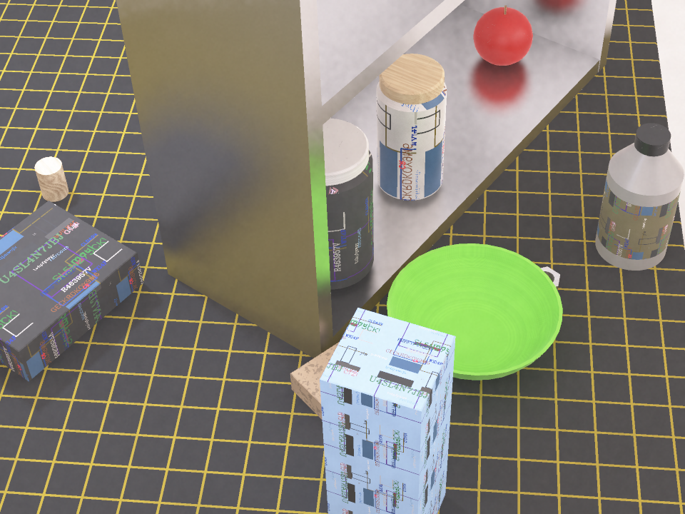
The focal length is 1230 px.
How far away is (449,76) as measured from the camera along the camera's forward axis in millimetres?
1337

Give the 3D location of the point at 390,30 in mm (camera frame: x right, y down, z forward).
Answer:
(38, -177, 959)

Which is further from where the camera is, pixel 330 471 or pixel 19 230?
pixel 19 230

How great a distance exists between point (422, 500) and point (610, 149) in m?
0.523

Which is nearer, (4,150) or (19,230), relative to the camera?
(19,230)

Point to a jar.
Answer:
[411, 127]

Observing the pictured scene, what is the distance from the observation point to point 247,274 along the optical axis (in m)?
1.077

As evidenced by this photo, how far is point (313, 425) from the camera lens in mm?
1044

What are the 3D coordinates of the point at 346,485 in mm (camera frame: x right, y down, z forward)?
(3, 169, 907)

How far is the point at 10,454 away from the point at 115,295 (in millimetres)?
179

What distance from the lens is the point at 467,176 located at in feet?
4.024

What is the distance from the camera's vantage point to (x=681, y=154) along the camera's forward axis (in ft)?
8.733

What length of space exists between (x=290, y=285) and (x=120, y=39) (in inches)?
20.51

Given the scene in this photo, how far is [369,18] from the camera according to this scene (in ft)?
3.182

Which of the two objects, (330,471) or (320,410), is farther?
(320,410)

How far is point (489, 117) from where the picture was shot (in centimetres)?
128.8

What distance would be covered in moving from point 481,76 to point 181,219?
417 millimetres

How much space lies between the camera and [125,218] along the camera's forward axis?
4.014 ft
